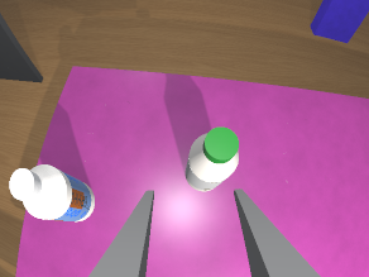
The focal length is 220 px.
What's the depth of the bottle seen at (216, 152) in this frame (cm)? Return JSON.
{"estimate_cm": 18.6}

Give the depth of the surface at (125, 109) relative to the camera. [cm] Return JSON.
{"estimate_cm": 33.5}

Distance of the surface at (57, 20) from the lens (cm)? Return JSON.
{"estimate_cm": 132.6}

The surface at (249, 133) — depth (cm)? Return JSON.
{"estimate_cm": 32.9}

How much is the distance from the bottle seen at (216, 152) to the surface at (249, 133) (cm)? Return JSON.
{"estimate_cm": 16.1}

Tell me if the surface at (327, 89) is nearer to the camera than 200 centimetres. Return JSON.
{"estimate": true}

